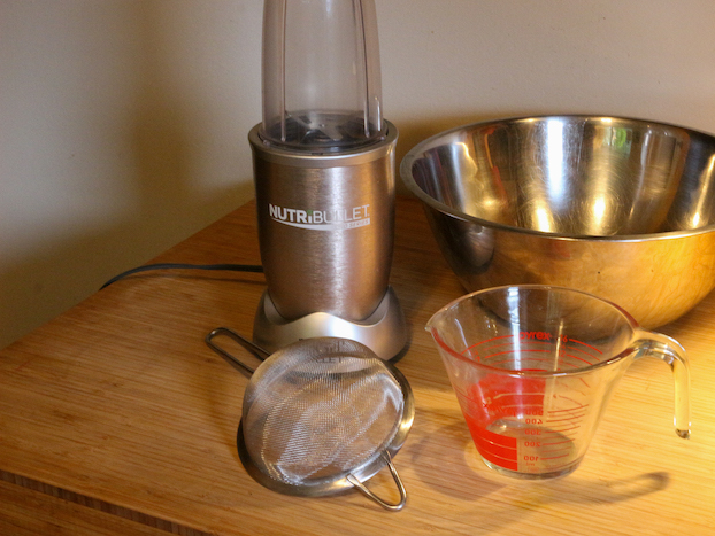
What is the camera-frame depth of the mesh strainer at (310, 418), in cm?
52.6
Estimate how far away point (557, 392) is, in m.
0.520
